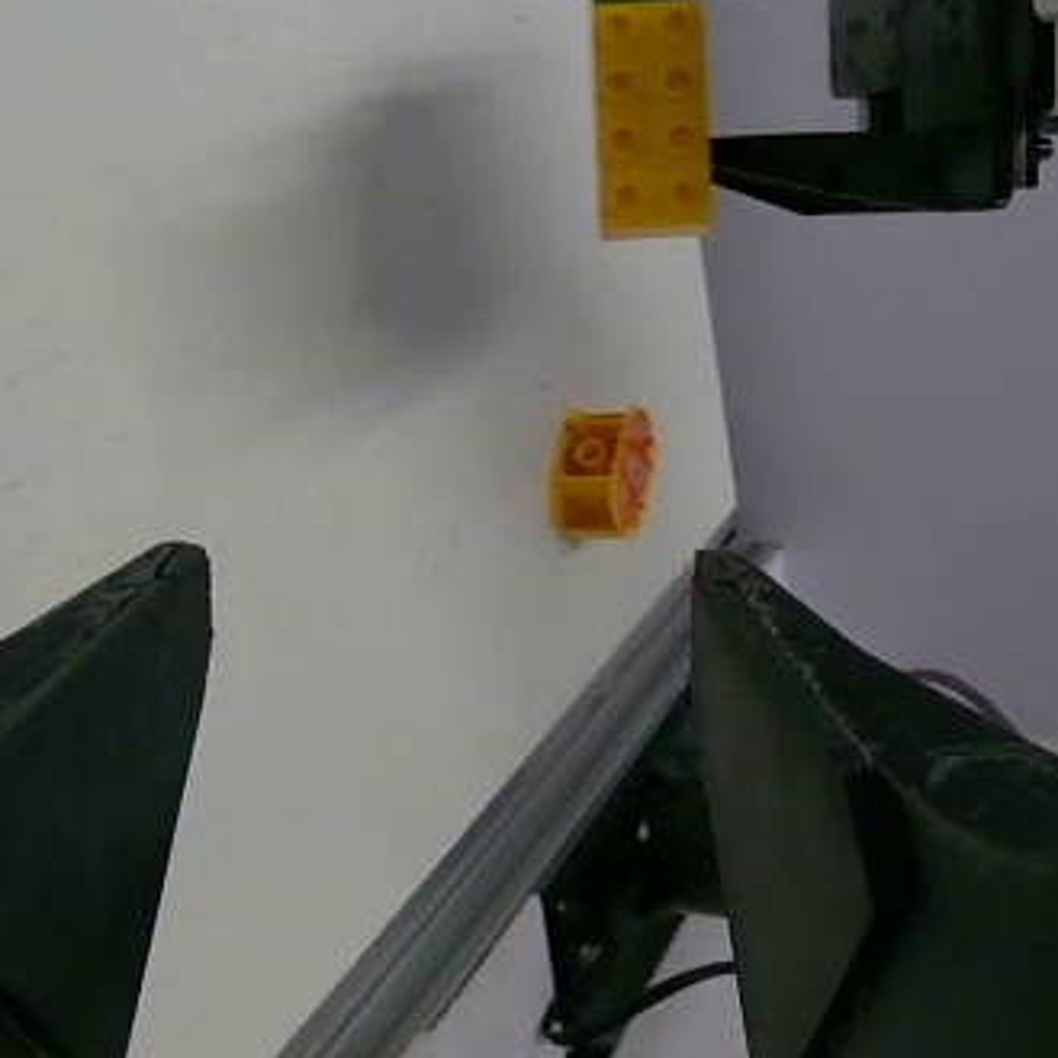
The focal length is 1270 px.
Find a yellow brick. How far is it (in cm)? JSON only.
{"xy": [647, 43], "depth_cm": 35.9}
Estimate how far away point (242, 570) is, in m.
0.38
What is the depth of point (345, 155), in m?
0.44
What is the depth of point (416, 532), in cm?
46.4
